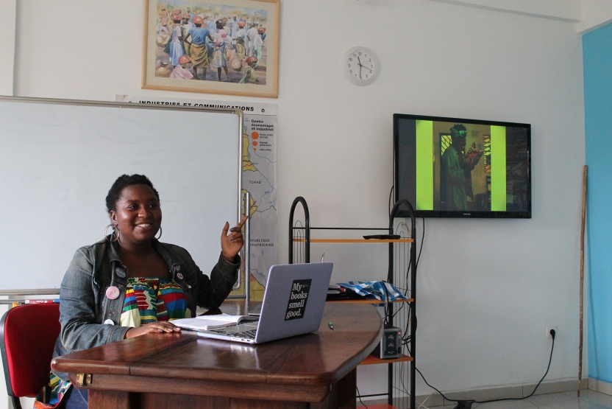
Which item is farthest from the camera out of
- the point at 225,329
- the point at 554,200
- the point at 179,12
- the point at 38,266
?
the point at 554,200

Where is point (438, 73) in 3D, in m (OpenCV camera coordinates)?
(0.91, -0.90, 3.69)

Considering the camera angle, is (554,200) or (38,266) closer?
(38,266)

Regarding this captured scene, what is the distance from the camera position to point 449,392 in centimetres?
356

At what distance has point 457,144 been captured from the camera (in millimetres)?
3615

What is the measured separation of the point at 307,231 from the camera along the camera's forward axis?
2883mm

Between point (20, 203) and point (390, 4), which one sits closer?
point (20, 203)

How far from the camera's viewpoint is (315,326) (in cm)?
140

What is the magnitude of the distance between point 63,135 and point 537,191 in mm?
3148

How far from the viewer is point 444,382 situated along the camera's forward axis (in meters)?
3.56

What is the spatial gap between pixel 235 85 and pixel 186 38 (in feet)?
1.29

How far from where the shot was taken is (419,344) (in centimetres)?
352

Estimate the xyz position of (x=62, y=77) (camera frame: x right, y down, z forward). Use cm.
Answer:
(-138, -72, 303)

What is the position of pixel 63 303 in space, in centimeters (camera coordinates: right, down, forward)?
(-73, 30, 162)

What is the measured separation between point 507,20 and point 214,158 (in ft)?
7.99

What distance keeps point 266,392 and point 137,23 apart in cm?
274

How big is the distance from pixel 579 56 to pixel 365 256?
231 centimetres

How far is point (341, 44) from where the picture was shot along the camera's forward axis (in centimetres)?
349

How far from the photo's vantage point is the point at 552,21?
4.00 meters

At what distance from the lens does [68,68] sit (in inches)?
120

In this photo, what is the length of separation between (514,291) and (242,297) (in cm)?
201

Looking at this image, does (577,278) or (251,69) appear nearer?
(251,69)

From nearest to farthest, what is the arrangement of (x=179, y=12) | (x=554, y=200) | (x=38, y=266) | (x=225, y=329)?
1. (x=225, y=329)
2. (x=38, y=266)
3. (x=179, y=12)
4. (x=554, y=200)
